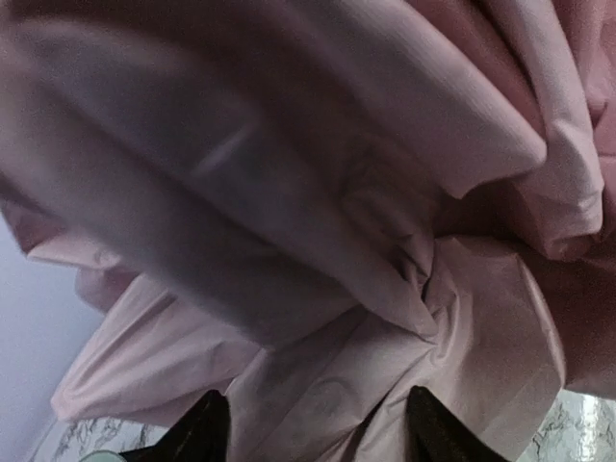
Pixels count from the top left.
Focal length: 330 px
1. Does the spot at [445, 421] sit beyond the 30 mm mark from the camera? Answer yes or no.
Yes
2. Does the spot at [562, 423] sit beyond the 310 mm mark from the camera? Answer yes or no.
No
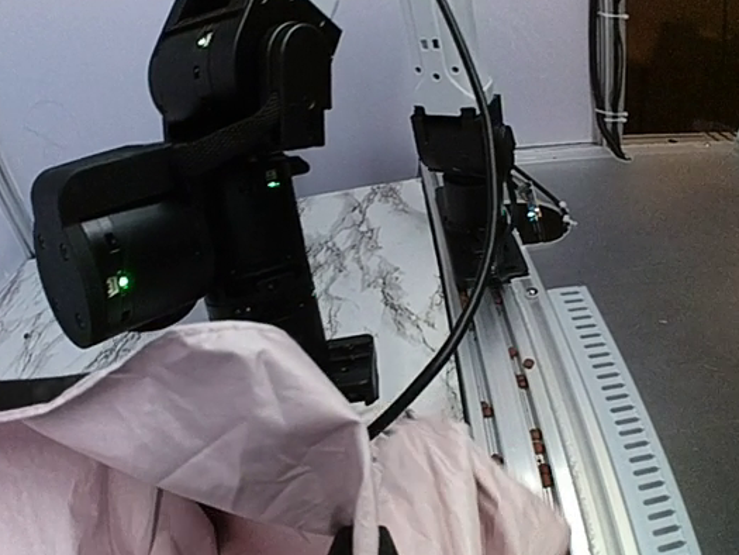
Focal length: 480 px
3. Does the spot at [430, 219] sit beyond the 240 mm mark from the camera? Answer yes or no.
Yes
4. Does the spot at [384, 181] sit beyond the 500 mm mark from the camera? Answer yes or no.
Yes
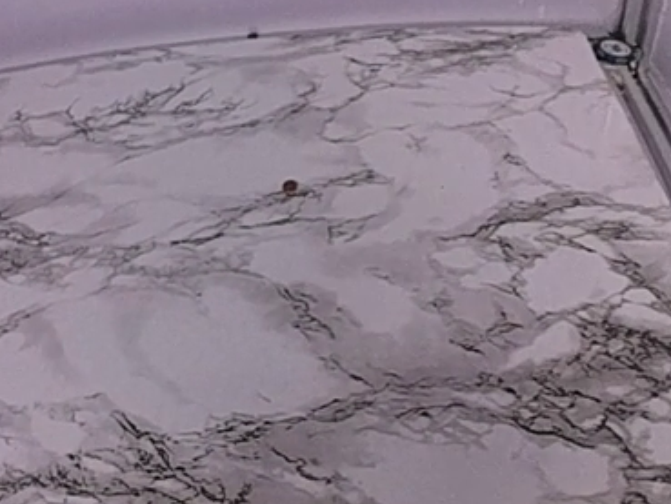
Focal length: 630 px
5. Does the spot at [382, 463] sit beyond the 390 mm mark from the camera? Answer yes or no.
No
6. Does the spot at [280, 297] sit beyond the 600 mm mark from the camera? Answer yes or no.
No
